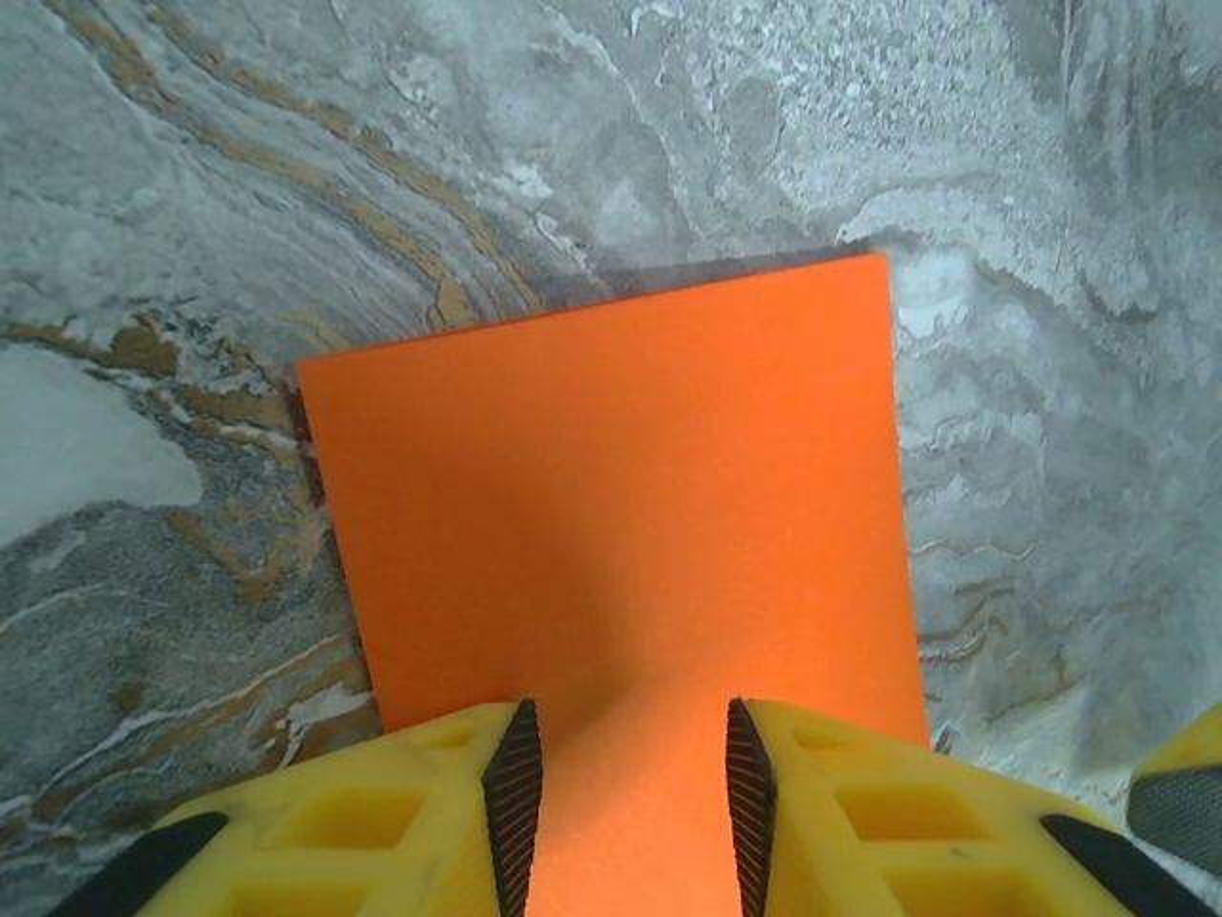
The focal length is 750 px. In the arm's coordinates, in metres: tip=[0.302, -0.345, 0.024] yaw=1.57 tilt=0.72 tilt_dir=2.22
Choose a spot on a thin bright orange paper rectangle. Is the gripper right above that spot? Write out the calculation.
Thin bright orange paper rectangle: pixel (611, 518)
Going straight down, the gripper lands at: (593, 719)
Error right in the image ≈ 0.002 m
Error up in the image ≈ 0.027 m
Image right, in the arm's axes = (cos(yaw), sin(yaw)) = (cos(1.57), sin(1.57)) = (0.001, 1.000)
Image up, in the arm's axes = (-sin(yaw), cos(yaw)) = (-1.000, 0.001)
Move = error right × image right + error up × image up = 0.002 × (0.001, 1.000) + 0.027 × (-1.000, 0.001) = (-0.027, 0.002) m
New position = tip + move = (0.302, -0.345) + (-0.027, 0.002) = (0.275, -0.343) m
Distance to move = √((-0.027)² + 0.002²) = 0.027 m
Lined up (within 0.02 m)? 0.027 ≥ 0.02, so no
